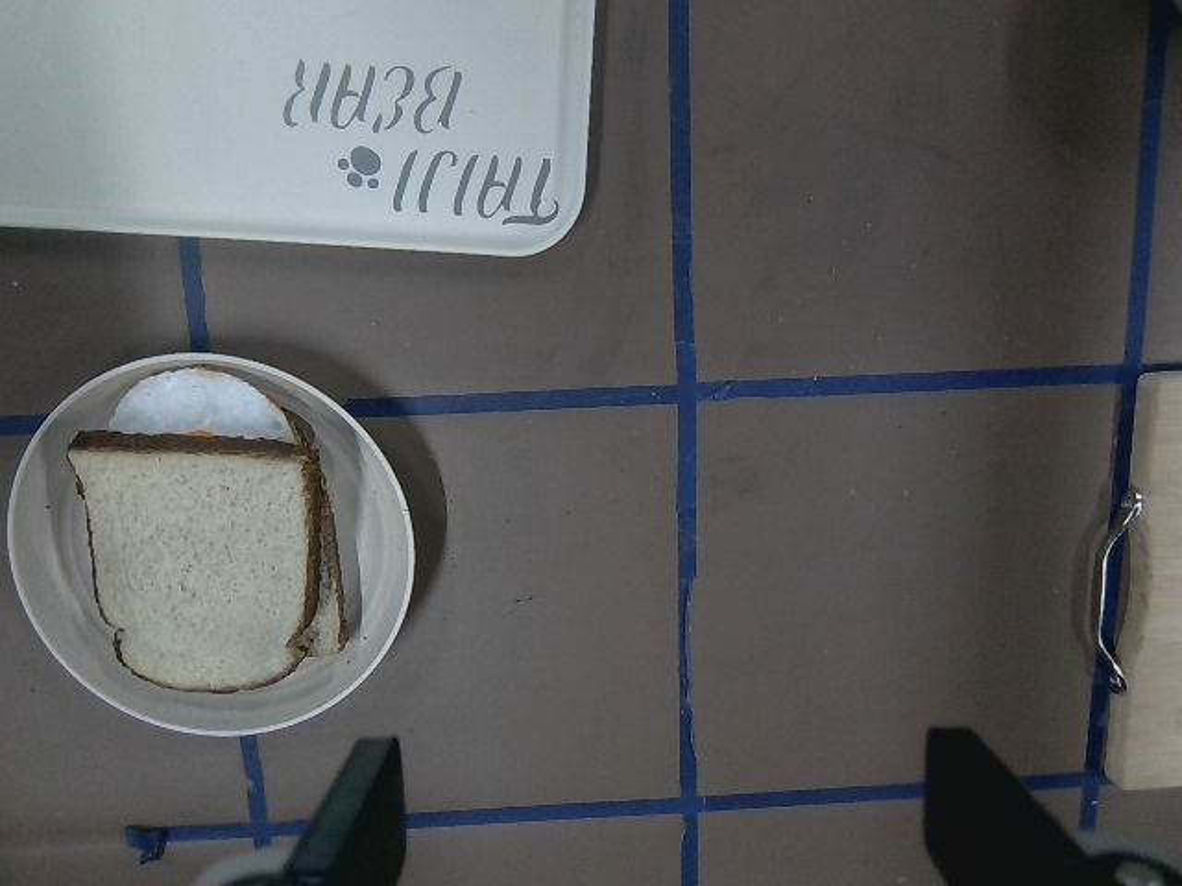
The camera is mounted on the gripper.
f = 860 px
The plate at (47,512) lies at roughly forty-four centimetres from the camera.
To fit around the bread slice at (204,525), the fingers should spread eleven centimetres.
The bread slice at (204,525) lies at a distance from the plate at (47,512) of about ten centimetres.
